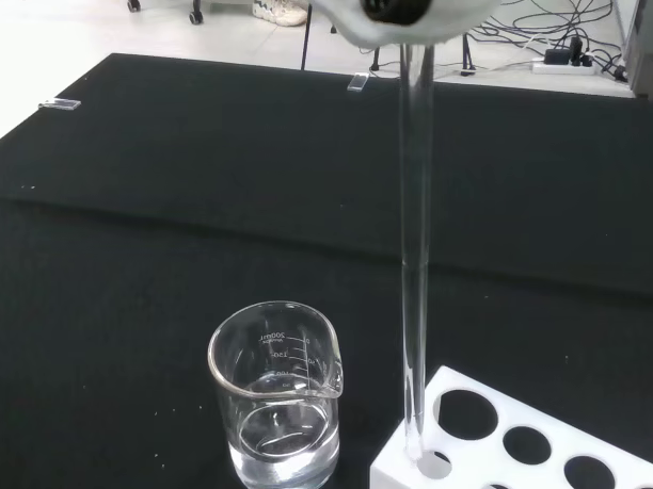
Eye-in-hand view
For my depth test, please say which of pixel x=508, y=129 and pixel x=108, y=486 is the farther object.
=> Pixel x=508, y=129
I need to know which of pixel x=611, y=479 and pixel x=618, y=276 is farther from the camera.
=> Pixel x=618, y=276
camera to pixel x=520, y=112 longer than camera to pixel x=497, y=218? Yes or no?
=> Yes
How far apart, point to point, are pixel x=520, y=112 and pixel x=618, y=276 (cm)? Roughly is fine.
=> Approximately 27 cm
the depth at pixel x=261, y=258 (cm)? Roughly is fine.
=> Approximately 55 cm
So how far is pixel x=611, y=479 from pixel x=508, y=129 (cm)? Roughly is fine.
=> Approximately 47 cm
